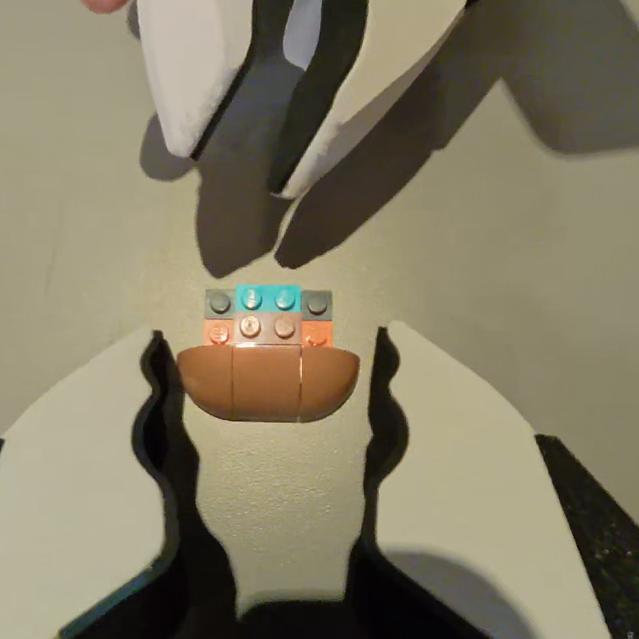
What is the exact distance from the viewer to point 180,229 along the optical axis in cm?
15.4

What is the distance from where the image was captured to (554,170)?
16.7 centimetres

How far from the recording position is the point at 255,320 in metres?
0.133

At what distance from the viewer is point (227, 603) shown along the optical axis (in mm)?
125

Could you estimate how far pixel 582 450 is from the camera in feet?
0.469

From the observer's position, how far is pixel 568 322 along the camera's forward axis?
0.153 metres

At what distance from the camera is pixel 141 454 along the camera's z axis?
86mm

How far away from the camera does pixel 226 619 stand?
4.87 inches
